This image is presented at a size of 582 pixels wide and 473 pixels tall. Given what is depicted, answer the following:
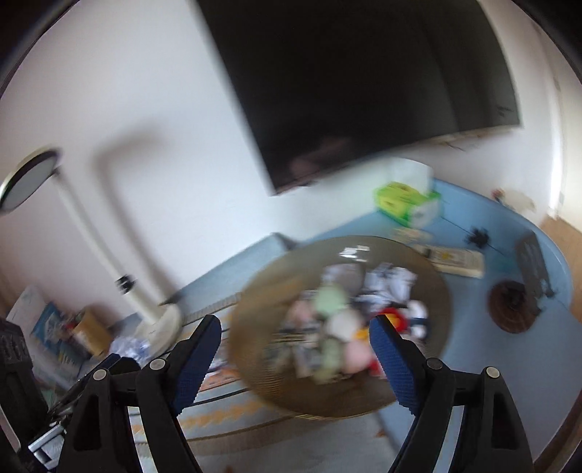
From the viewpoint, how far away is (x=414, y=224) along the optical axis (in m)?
0.399

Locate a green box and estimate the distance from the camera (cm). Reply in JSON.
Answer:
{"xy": [404, 200], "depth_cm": 40.2}

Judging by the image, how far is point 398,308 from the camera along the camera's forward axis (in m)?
0.238

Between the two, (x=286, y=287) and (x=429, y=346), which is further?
(x=286, y=287)

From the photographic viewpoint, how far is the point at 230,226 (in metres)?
0.455

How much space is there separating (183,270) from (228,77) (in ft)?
1.338

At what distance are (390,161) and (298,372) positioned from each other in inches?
18.73

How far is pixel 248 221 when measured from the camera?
0.460 meters

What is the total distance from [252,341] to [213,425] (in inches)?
5.40

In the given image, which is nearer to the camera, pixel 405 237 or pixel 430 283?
pixel 430 283

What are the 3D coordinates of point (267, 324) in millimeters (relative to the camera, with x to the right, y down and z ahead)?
(-36, 94, 305)

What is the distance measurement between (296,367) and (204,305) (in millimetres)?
280

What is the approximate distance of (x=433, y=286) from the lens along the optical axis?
0.736ft

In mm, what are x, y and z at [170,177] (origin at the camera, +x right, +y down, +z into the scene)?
(-241, -156, 371)

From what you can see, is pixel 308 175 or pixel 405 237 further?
pixel 405 237

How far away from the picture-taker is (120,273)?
36.7 cm

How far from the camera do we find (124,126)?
0.287 meters

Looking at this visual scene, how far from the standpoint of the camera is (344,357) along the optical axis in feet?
0.722
